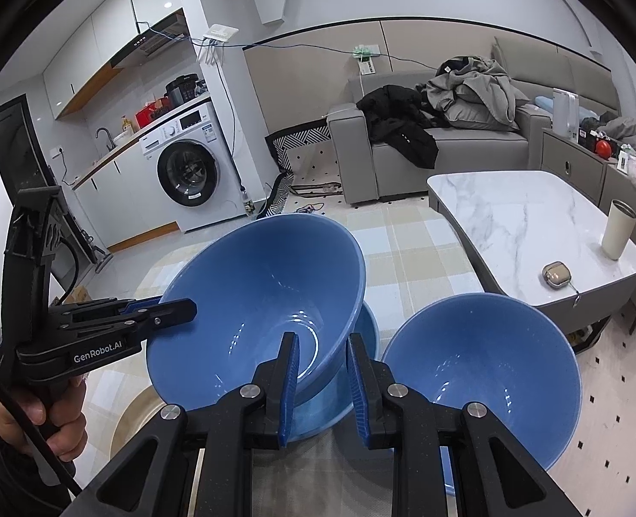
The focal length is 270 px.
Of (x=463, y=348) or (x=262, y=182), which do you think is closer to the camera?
(x=463, y=348)

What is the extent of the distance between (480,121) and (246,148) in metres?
1.723

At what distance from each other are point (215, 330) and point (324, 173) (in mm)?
2409

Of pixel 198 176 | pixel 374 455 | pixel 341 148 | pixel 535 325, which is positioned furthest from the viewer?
pixel 198 176

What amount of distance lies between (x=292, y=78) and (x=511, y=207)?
2.245 metres

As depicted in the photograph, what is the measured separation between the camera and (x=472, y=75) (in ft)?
4.311

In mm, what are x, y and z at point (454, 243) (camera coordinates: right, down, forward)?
(248, -31, 435)

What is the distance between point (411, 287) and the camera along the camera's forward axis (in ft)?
1.261

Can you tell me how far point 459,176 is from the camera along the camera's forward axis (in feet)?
2.885

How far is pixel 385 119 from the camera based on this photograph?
139.3 centimetres

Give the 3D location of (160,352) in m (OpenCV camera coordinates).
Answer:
(-0.111, 0.064, 0.152)

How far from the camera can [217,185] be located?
1.911 meters

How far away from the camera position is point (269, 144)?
2.292 meters

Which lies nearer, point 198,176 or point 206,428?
point 206,428

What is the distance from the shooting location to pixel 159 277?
1.929 feet

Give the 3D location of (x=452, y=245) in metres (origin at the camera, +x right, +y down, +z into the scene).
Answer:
(0.242, -0.026, 0.430)

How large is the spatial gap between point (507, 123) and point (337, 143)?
51.32 inches

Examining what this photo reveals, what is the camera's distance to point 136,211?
2205 millimetres

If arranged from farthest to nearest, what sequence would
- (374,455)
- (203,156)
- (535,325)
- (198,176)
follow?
(198,176), (203,156), (374,455), (535,325)

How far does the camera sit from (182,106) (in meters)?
1.550

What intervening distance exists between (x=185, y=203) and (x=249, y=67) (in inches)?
57.02

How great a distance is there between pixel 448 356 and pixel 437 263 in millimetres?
207
